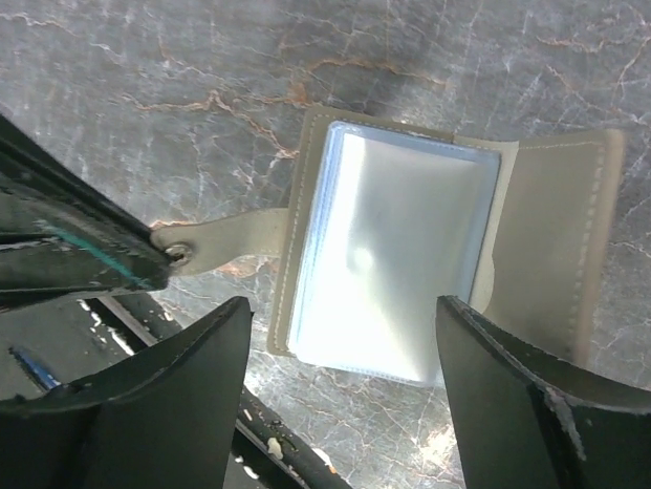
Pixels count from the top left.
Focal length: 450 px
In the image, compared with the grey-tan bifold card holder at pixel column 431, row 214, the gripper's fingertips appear lower.
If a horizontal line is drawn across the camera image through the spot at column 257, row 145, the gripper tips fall below it.
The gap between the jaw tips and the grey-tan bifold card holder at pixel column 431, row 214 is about 53mm.
